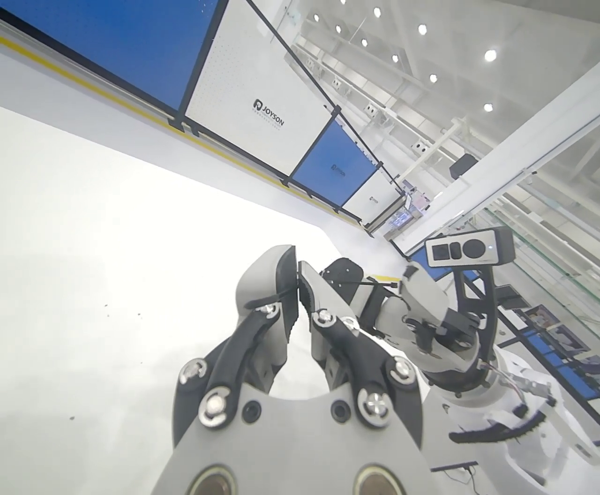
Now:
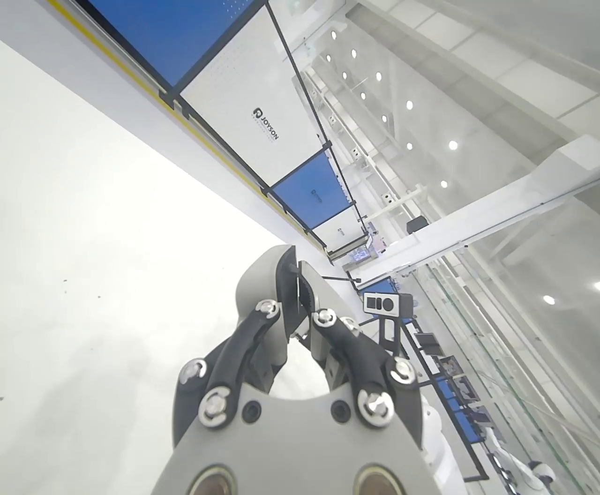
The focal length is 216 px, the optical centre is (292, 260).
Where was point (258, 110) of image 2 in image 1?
[257, 102]
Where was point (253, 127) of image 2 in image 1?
[257, 120]
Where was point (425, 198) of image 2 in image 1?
[467, 131]
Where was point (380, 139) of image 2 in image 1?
[396, 84]
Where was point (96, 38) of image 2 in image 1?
[99, 90]
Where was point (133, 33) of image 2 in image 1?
[128, 73]
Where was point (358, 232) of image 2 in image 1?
[393, 195]
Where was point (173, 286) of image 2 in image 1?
[206, 291]
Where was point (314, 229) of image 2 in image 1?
[344, 206]
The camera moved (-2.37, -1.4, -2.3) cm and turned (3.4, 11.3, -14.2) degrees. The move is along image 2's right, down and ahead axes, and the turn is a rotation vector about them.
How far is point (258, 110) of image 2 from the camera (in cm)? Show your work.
In image 1: (257, 102)
Lens distortion: small
With the camera's turn undone = (257, 102) rotated by (-3.4, -11.3, 14.2) degrees = (253, 107)
Shift in x = 253 - 258 = -5 px, too small to triangulate
Depth by eye ≈ 191.5 cm
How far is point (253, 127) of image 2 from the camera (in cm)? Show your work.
In image 1: (257, 120)
Lens distortion: small
With the camera's turn undone = (257, 120) rotated by (-3.4, -11.3, 14.2) degrees = (249, 123)
Shift in x = 249 - 253 = -4 px, too small to triangulate
Depth by eye ≈ 202.5 cm
